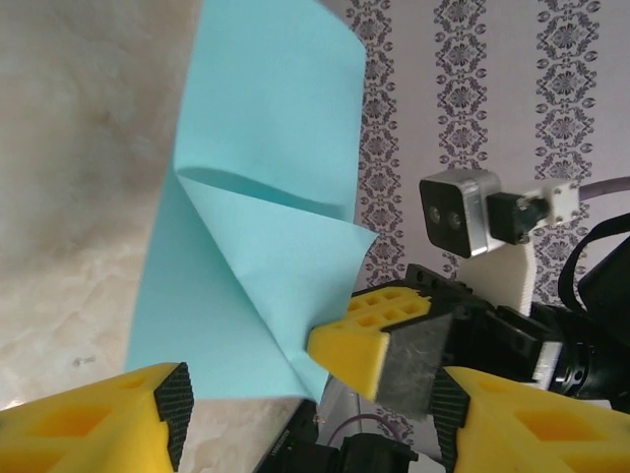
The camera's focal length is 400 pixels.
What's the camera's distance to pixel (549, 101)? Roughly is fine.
56 centimeters
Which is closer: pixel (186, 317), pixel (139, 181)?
pixel (186, 317)
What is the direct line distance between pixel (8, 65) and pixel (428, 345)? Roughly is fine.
25 centimeters
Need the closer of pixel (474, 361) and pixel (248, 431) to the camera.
pixel (474, 361)
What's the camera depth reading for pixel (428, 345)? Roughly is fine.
19 centimeters
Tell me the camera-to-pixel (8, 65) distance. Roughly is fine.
20 centimeters
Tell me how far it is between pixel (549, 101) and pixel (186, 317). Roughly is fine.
58 centimeters
